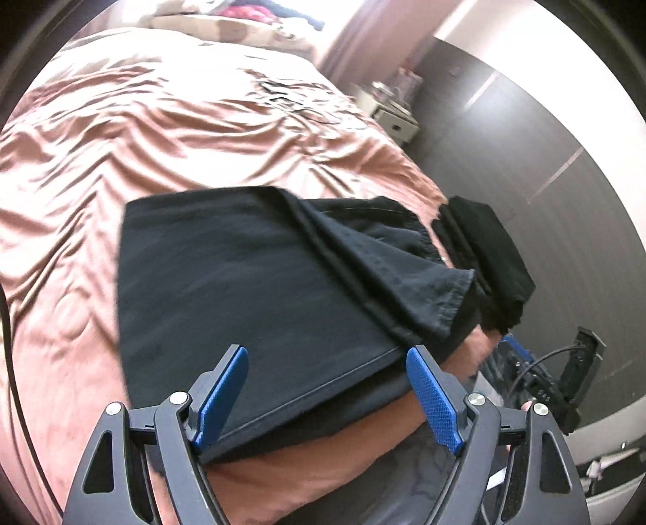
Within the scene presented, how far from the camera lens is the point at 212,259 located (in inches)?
9.29

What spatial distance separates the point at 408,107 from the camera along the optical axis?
52.40 inches

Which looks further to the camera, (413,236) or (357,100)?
(357,100)

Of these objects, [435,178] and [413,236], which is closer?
[413,236]

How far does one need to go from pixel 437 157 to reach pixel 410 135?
0.24m

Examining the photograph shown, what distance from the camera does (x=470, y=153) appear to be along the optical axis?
3.826ft

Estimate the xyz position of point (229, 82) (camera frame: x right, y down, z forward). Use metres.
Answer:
(-0.256, -0.529, 0.474)

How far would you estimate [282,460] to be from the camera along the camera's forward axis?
18.0 cm

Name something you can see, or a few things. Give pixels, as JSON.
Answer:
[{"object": "salmon bedspread", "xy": [121, 133]}, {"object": "dark wardrobe wall", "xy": [524, 133]}]

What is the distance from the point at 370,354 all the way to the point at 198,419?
0.21 meters

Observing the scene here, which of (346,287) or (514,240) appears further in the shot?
(514,240)

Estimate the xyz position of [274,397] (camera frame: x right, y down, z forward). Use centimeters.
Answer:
(-4.2, 9.7, 18.6)

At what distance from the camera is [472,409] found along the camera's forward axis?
0.06 metres

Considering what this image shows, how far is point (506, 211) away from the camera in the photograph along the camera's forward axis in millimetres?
1085

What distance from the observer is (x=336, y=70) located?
1.11 metres

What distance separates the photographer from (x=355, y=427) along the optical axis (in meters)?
0.23

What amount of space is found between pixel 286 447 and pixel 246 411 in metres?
0.06

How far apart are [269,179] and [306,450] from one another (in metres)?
0.37
